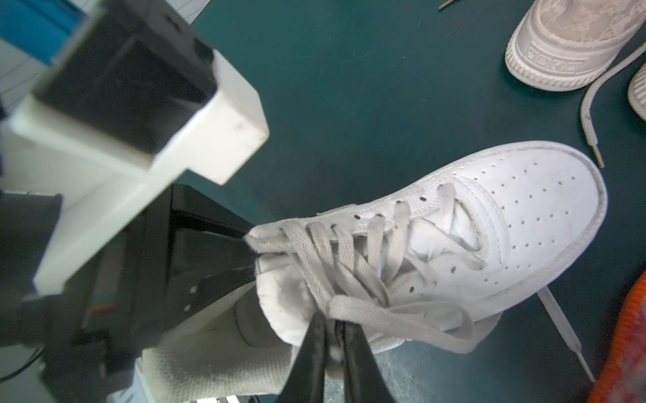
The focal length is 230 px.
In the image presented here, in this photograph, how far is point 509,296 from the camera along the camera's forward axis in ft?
0.425

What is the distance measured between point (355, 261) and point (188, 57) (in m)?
0.093

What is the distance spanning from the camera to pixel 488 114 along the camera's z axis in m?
0.228

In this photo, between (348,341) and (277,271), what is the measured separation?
4.1 cm

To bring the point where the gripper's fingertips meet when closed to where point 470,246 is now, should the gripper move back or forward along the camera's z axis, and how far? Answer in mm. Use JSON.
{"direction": "forward", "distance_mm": 32}

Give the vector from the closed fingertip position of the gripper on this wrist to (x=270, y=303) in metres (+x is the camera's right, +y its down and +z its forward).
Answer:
(-0.029, -0.008, 0.004)

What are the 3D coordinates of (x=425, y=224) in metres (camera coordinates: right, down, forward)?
(0.054, 0.013, 0.124)

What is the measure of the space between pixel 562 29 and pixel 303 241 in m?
0.256

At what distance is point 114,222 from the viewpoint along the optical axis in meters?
0.071

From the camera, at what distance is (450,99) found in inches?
9.55

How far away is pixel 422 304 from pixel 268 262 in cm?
7.9

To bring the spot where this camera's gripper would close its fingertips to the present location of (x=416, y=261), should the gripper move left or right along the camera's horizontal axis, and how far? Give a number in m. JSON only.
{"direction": "right", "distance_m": 0.042}

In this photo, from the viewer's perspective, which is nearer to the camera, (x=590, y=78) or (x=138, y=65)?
(x=138, y=65)

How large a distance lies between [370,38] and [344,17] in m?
0.059

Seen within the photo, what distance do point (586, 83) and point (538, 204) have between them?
0.156 m

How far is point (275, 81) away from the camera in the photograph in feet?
1.060

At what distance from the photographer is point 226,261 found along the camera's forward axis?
107mm

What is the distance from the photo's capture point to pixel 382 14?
298 mm

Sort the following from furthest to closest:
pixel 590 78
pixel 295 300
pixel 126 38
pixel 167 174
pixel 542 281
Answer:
pixel 590 78 → pixel 542 281 → pixel 295 300 → pixel 167 174 → pixel 126 38

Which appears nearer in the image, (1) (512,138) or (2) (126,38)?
(2) (126,38)

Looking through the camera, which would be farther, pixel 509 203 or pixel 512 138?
pixel 512 138

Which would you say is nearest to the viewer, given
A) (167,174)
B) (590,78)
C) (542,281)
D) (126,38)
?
(126,38)

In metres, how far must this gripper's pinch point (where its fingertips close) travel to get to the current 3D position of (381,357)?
0.141

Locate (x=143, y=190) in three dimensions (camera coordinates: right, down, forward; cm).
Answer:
(-5.4, -0.2, 6.7)

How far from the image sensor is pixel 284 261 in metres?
0.107

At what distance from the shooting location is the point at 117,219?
0.071 metres

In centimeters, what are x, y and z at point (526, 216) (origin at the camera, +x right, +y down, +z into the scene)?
(11.6, 1.0, 13.1)
